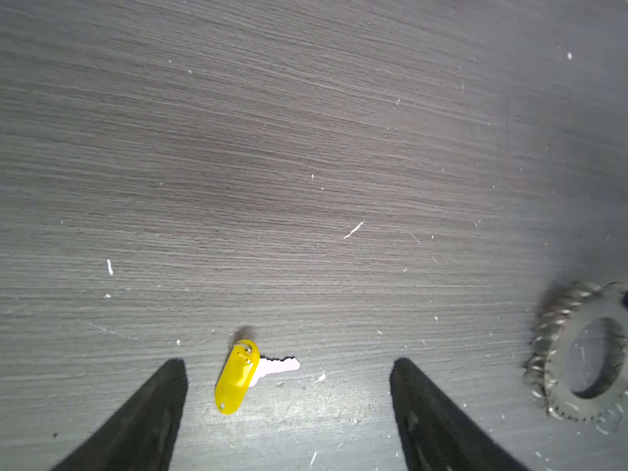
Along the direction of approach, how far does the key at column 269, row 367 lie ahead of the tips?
2.9 in
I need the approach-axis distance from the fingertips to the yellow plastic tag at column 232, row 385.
2.3 in
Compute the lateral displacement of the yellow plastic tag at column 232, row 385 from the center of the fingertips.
1.4 in to the left
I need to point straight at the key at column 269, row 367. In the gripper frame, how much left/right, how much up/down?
0.4 in to the left / 3.8 in down
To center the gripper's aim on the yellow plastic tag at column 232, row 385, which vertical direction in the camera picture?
down
